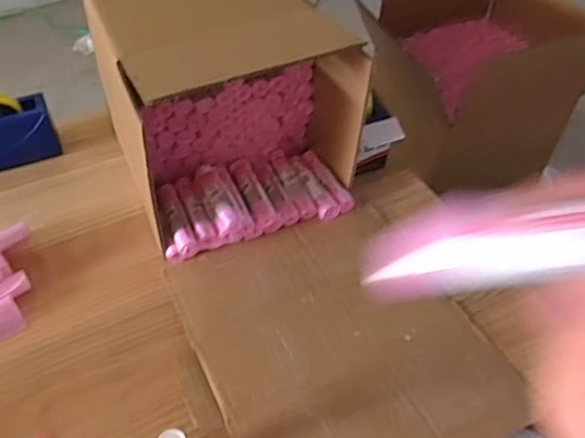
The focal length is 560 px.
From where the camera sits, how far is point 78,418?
0.63 metres

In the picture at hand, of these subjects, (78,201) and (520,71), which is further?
(520,71)

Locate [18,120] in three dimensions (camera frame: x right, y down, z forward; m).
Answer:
(-0.441, -0.157, 0.831)

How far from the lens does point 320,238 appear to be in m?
0.83

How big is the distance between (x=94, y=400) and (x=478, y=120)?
928 millimetres

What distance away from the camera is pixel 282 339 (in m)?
0.71

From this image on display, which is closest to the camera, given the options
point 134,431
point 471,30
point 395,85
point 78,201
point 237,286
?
point 134,431

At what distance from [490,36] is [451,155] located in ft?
0.85

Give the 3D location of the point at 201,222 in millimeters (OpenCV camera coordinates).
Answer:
(-128, 5, 765)

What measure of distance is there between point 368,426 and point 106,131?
2.035 ft

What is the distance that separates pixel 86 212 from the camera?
2.722ft

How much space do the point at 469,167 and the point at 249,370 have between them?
799 millimetres

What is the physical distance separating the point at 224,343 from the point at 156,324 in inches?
3.66

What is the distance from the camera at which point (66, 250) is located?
0.79m

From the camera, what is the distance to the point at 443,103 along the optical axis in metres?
0.98

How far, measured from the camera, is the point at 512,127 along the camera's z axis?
117.9 centimetres

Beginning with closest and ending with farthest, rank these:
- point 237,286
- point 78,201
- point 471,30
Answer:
1. point 237,286
2. point 78,201
3. point 471,30

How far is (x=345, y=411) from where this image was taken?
65.7cm

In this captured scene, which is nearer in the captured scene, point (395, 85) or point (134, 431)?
point (134, 431)

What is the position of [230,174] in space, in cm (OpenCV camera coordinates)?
(-9.7, -6.9, 83.8)

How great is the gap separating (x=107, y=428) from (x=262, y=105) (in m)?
0.48

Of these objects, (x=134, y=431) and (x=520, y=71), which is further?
(x=520, y=71)

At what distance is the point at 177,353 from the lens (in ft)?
2.26
